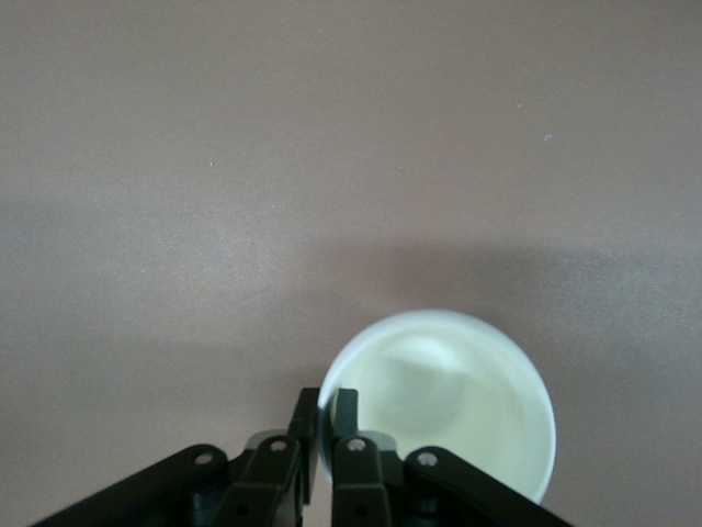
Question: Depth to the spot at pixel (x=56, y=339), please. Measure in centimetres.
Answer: 22.7

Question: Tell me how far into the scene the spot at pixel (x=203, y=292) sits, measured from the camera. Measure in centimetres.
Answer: 22.5

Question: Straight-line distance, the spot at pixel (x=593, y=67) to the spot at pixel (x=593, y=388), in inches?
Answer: 6.6

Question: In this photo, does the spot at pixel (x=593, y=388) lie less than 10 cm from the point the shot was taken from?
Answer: no

